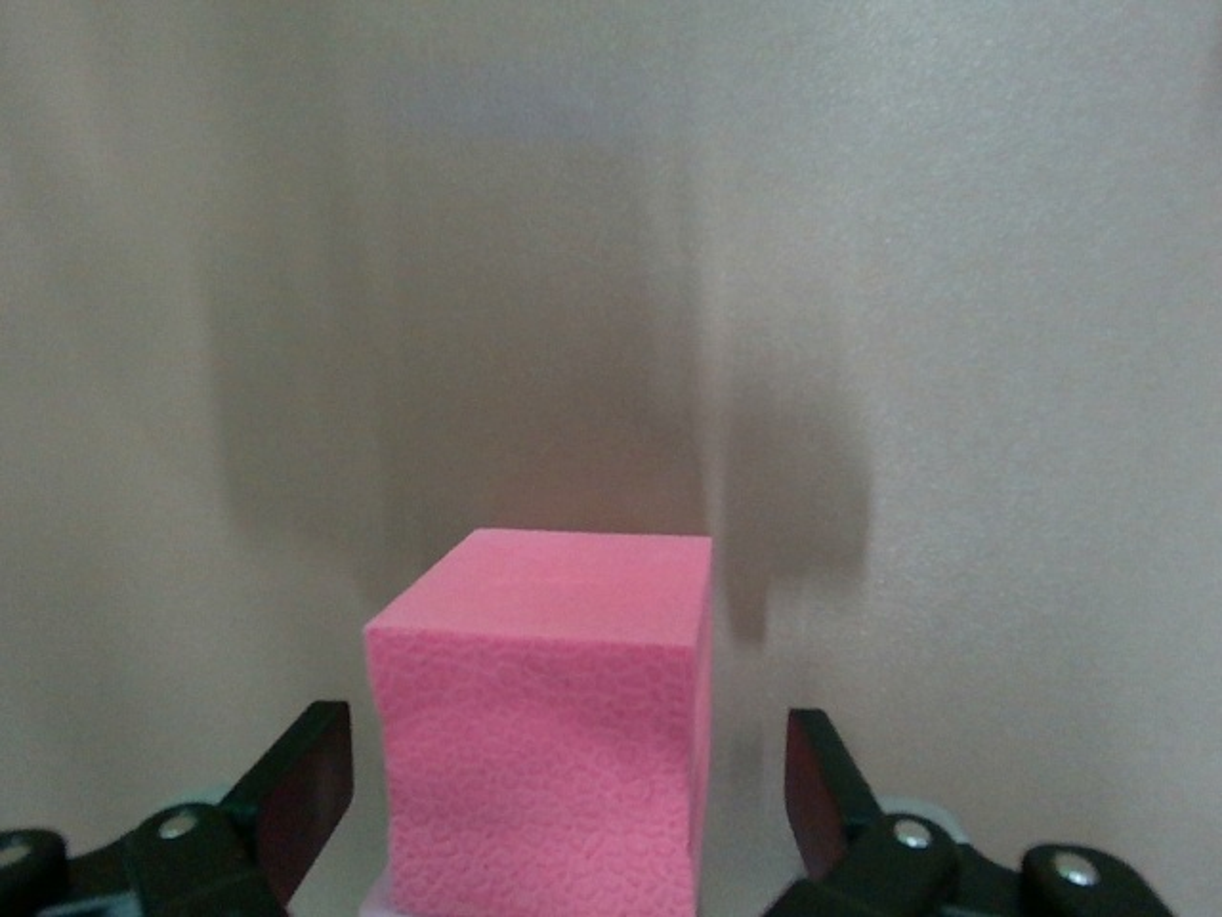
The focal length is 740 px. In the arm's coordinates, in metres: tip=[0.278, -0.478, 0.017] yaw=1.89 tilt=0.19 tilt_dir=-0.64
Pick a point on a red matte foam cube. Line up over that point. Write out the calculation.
Red matte foam cube: at (545, 746)
Going straight down, the gripper lands at: (570, 746)
Error right in the image: about 0.003 m
Error up in the image: about 0.021 m
Image right, in the arm's axes = (cos(yaw), sin(yaw)) = (cos(1.89), sin(1.89)) = (-0.314, 0.949)
Image up, in the arm's axes = (-sin(yaw), cos(yaw)) = (-0.949, -0.314)
Move = error right * image right + error up * image up = 0.003 * (-0.314, 0.949) + 0.021 * (-0.949, -0.314) = (-0.021, -0.004) m
Goal = tip + move = (0.278, -0.478) + (-0.021, -0.004) = (0.257, -0.482) m
Length of the move = sqrt((-0.021)^2 + (-0.004)^2) = 0.021 m
Lined up before moving (within 0.02 m)? 0.021 >= 0.02, so no
